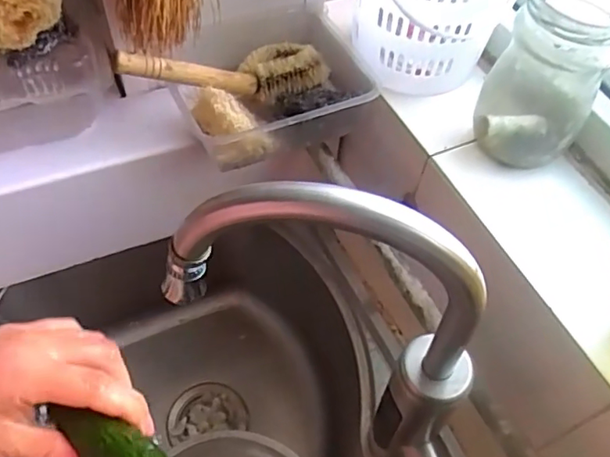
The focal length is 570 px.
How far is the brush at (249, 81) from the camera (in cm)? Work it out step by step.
Edge pixels: (116, 73), (325, 62)
True size parallel to the image plane ~ 20.6 cm
Size in pixels = sqrt((325 - 116)**2 + (73 - 62)**2) = 209 px
Depth = focal length * true size / size in pixels = 570 * 20.6 / 209 = 56.2 cm
